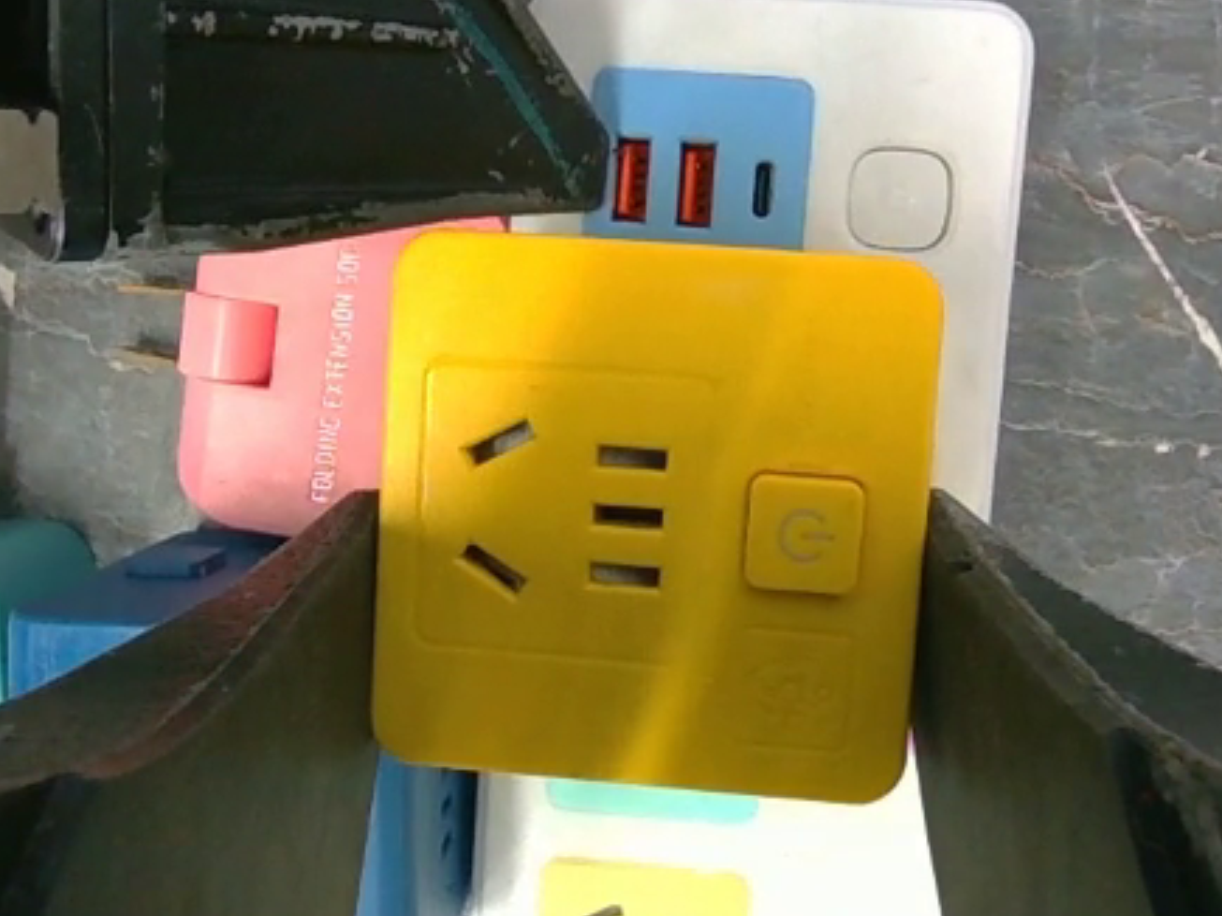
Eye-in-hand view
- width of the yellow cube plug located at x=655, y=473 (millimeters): 58
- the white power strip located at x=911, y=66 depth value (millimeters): 182
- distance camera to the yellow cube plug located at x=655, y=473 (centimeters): 12.9
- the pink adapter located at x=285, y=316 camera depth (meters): 0.205
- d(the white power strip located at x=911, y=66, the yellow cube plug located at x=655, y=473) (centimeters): 8.7
